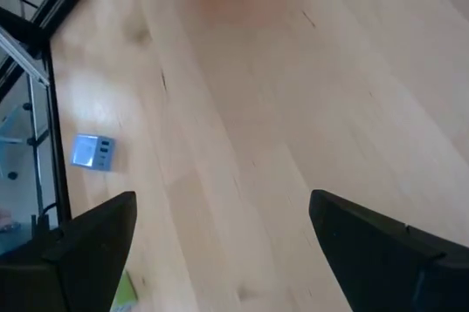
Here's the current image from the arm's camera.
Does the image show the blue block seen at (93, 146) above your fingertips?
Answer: Yes.
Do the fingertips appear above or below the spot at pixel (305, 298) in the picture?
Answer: The fingertips appear above the spot at pixel (305, 298) in the picture.
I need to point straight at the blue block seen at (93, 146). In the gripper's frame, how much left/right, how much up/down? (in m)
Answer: Move the gripper 0.150 metres to the left and 0.064 metres down.
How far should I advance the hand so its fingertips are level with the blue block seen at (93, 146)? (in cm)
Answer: Still 25.3 centimetres.
